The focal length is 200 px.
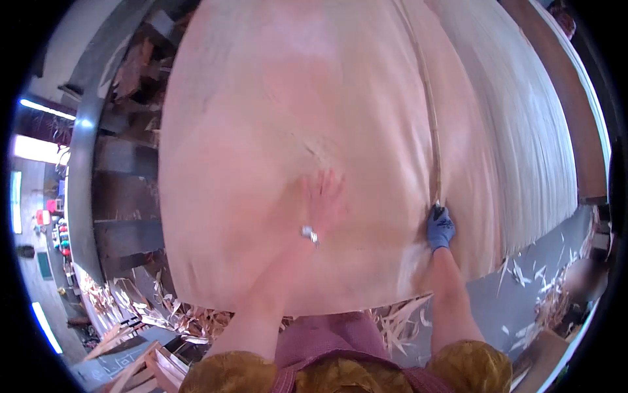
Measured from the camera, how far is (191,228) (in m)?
0.590

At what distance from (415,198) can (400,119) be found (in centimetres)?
24.4

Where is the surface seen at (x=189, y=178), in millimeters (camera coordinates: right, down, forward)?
(-459, -37, 611)

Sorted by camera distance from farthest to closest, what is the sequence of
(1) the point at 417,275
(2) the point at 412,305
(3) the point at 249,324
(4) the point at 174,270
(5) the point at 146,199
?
(5) the point at 146,199 > (2) the point at 412,305 > (4) the point at 174,270 > (1) the point at 417,275 > (3) the point at 249,324

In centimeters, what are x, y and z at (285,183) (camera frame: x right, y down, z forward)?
(-9.1, -1.5, 55.2)

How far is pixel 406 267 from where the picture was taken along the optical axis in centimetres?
55.4

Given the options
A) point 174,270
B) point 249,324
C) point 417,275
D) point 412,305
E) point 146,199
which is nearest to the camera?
point 249,324

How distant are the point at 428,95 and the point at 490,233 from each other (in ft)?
1.777

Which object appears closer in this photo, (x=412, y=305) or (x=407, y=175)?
(x=407, y=175)

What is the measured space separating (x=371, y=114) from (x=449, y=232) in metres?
0.431

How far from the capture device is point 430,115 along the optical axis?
55.5 centimetres

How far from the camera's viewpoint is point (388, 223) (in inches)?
21.17

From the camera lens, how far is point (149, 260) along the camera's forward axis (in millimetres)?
1212

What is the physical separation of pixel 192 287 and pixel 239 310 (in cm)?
22.8

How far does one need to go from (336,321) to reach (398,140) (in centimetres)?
63.2

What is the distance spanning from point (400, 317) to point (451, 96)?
1.272 m

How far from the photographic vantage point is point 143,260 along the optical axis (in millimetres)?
1202

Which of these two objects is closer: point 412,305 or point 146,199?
point 412,305

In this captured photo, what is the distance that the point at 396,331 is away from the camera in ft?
3.387

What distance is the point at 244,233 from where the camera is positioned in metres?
0.554

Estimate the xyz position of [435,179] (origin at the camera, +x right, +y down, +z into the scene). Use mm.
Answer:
(375, -29, 565)

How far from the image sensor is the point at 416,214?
55.7cm

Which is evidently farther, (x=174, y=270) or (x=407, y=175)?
(x=174, y=270)
